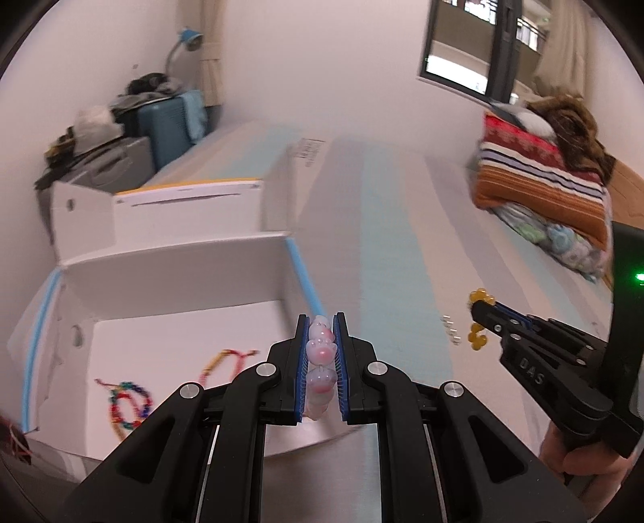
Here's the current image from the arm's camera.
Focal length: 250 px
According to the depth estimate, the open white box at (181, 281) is 29 centimetres from the camera.
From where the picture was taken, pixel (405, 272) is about 46 centimetres away.
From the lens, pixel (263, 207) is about 49 centimetres away.
